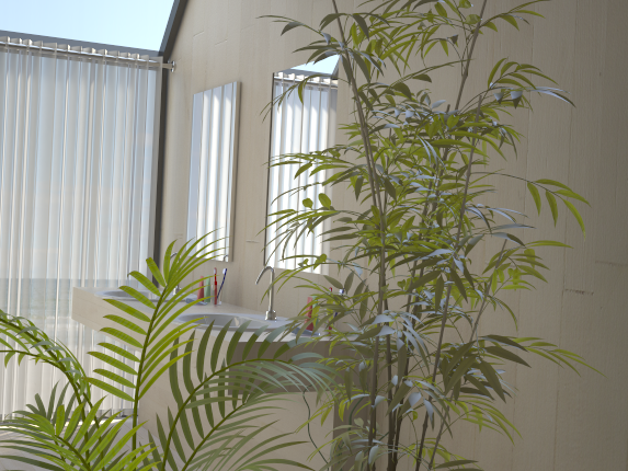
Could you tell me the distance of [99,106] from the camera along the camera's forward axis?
18.0 feet

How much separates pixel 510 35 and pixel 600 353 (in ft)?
3.16

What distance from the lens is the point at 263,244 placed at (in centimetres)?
437

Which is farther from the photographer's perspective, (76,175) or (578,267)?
(76,175)

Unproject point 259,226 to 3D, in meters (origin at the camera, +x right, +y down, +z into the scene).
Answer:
(-0.25, -0.04, 4.42)

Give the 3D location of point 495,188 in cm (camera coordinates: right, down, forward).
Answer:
(53, -14, 281)

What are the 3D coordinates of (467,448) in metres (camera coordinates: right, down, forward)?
(0.46, 0.64, 2.89)

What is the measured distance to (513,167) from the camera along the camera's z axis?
2740 mm

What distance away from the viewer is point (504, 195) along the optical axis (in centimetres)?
277

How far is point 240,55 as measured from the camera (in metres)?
4.72

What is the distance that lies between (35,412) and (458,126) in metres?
1.11

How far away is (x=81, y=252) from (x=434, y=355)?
3.55 m

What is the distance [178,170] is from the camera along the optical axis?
5.53 m

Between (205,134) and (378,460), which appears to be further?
(205,134)

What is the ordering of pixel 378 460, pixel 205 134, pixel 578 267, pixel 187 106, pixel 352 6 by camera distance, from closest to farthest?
pixel 578 267, pixel 378 460, pixel 352 6, pixel 205 134, pixel 187 106

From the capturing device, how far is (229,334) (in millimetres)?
3427

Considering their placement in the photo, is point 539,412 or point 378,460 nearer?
point 539,412

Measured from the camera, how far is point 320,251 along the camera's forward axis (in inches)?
152

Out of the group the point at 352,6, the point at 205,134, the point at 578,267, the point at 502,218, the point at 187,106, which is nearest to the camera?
the point at 578,267

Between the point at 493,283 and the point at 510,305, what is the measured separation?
62cm

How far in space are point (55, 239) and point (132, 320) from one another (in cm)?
132

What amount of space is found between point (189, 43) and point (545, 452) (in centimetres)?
356

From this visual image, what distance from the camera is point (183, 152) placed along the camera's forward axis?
17.9 feet
